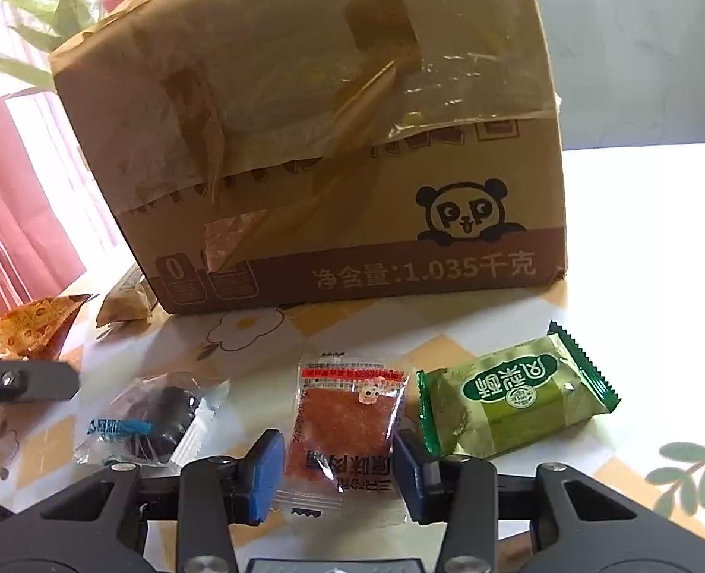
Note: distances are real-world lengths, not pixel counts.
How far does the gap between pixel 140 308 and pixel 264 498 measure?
0.293 metres

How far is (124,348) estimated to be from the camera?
320 mm

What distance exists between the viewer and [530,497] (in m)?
0.083

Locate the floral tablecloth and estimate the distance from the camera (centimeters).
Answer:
(666, 295), 19.2 centimeters

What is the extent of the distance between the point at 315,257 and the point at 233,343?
77 mm

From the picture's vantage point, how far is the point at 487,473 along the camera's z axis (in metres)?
0.086

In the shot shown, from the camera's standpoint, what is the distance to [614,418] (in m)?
0.146

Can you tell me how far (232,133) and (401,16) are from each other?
0.358 ft

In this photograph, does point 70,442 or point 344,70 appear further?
point 70,442

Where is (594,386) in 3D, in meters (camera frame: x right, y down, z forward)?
(0.090, 0.034, 0.143)

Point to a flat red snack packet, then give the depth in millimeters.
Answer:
(345, 432), 139 millimeters

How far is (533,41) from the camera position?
0.163 m

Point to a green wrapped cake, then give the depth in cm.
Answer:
(512, 402), 14.8 cm

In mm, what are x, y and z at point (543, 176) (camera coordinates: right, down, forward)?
(92, -55, 197)

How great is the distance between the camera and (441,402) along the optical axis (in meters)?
0.156

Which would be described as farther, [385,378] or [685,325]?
[685,325]

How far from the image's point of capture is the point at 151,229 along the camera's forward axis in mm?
287

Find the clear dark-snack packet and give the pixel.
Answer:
(155, 420)

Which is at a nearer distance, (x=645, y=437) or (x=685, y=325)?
(x=645, y=437)

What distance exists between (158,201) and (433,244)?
6.98 inches

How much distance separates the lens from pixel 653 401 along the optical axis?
0.477ft
